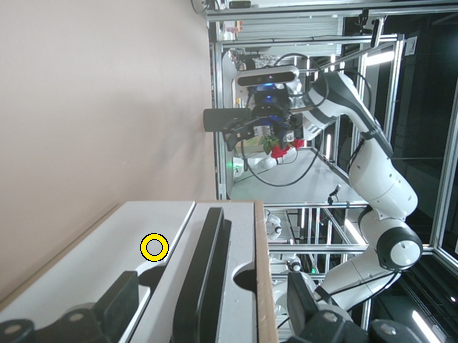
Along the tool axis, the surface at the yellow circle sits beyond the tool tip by 4 in.
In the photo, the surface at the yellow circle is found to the left of the gripper.
